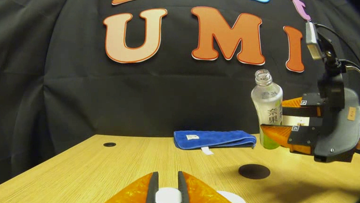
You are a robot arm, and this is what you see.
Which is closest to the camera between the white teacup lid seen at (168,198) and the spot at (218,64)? white teacup lid seen at (168,198)
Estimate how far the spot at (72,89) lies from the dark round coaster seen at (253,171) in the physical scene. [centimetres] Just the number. 81.5
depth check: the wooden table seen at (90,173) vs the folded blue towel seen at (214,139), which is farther folded blue towel
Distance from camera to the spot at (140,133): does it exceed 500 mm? yes
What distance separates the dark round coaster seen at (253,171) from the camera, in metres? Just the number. 0.343
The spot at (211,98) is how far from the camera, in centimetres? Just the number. 66.6
